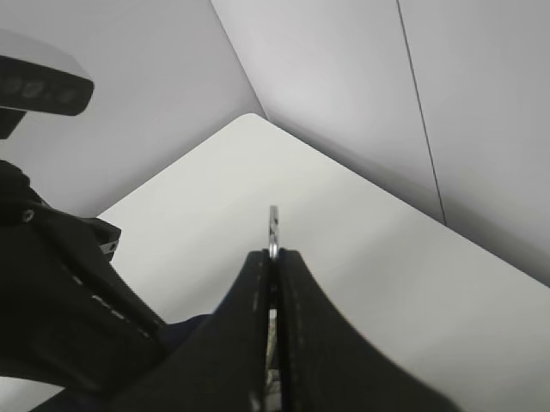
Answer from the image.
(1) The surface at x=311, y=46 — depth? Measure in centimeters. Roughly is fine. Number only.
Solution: 47
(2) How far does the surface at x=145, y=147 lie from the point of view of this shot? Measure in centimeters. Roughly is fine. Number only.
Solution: 71
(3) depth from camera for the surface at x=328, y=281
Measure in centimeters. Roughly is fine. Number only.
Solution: 41
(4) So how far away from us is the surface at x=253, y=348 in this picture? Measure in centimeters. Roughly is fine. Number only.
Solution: 7
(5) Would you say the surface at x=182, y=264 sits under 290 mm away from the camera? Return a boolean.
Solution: false
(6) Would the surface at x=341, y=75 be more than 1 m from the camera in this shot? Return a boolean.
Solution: false
